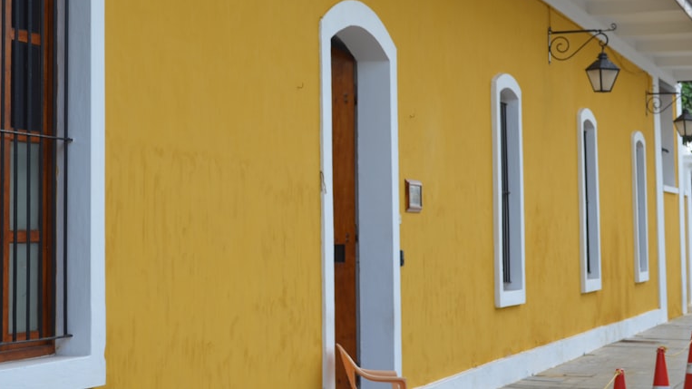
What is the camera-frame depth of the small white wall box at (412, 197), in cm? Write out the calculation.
Edges: (413, 180), (414, 212)
Actual span across the line of sight: about 25.1 cm
Apparent span = sqrt((414 - 413)^2 + (212 - 180)^2) = 32 px
Focal length: about 1300 px
Distance = focal length * actual span / apparent span = 1300 * 25.1 / 32 = 1019.7 cm
